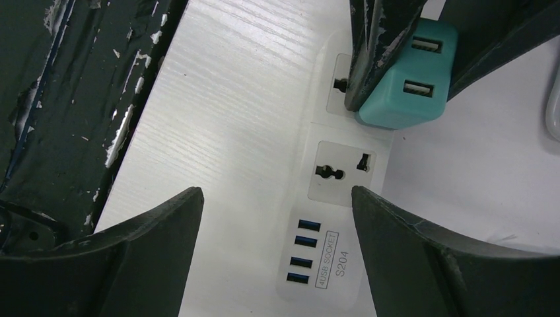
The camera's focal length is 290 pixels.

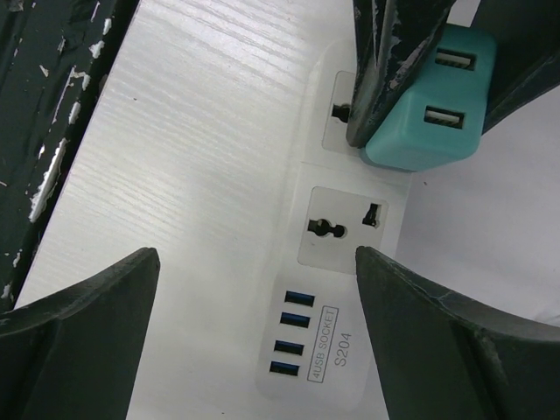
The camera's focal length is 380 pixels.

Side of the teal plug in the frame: right.
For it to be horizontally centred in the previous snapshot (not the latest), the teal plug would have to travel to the left.
